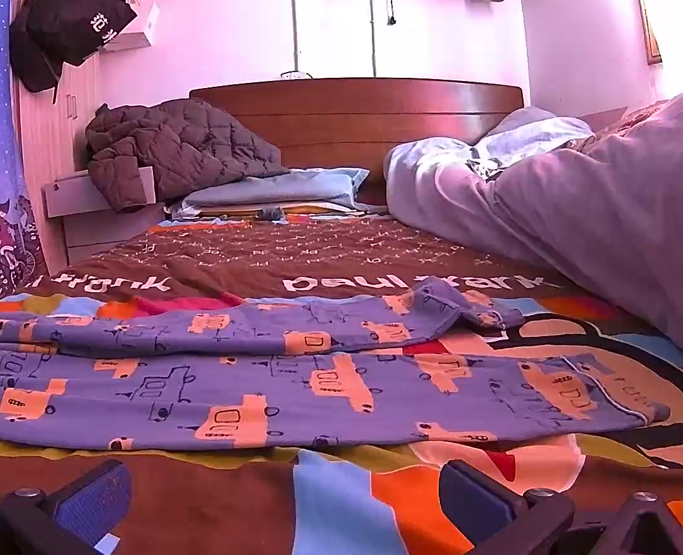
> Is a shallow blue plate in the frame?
No.
